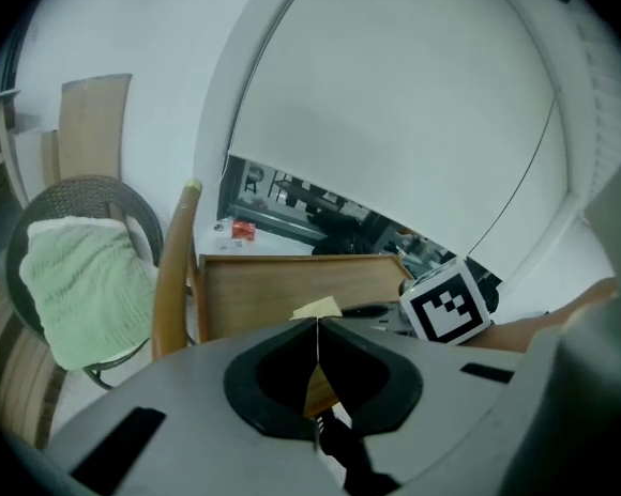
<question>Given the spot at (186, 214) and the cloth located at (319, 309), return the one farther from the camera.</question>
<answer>the cloth located at (319, 309)</answer>
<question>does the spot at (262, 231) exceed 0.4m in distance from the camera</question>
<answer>yep</answer>
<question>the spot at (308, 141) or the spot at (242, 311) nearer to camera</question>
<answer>the spot at (242, 311)</answer>
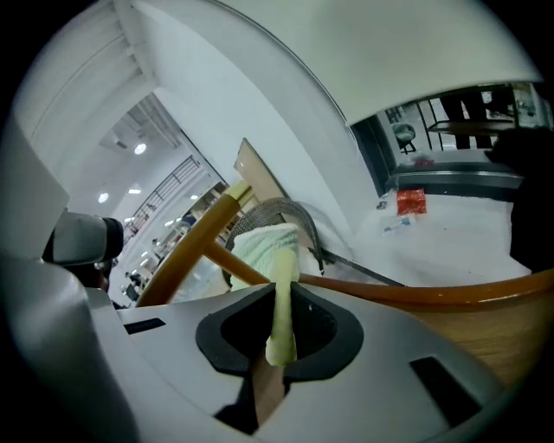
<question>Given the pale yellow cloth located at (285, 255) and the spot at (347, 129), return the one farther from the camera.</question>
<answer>the spot at (347, 129)</answer>
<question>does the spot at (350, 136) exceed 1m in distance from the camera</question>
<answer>nope</answer>
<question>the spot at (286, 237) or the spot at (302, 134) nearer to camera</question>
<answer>the spot at (302, 134)</answer>
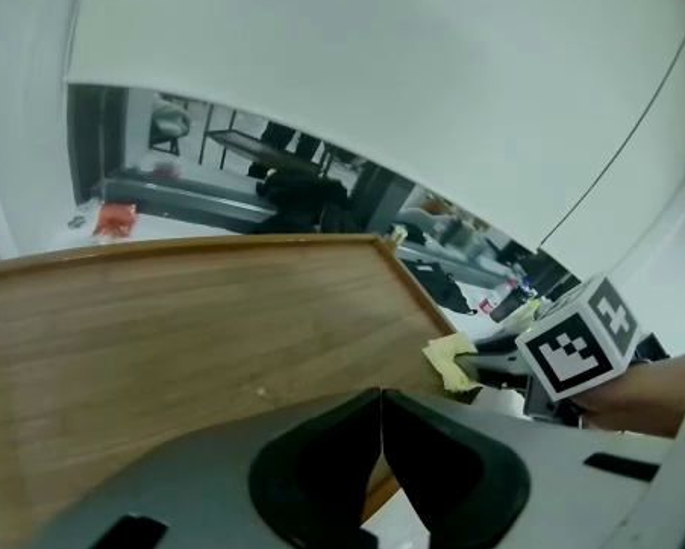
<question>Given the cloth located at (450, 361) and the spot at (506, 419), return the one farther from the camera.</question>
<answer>the cloth located at (450, 361)</answer>
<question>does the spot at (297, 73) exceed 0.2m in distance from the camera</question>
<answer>yep</answer>
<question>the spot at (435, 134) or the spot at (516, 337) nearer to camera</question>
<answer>the spot at (516, 337)</answer>
